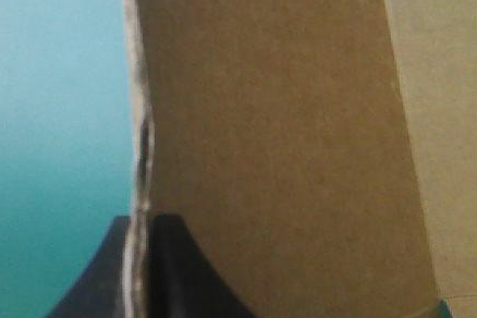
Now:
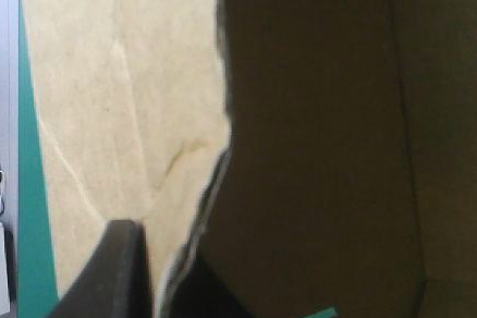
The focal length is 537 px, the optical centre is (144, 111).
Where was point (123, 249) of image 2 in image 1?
on the gripper
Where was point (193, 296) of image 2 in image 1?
on the gripper
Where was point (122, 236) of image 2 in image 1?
on the gripper
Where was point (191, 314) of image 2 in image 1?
on the gripper
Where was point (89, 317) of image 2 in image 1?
on the gripper
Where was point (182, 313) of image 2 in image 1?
on the gripper
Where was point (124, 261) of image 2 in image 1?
on the gripper
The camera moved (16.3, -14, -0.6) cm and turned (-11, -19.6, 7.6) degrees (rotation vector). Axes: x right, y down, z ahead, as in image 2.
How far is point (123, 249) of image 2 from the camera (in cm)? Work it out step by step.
Same point in image 1: it moves with the camera, so can't triangulate
Depth ≈ 9.8 cm
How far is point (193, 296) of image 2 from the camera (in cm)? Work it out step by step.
Same point in image 1: it moves with the camera, so can't triangulate
Depth ≈ 8.3 cm
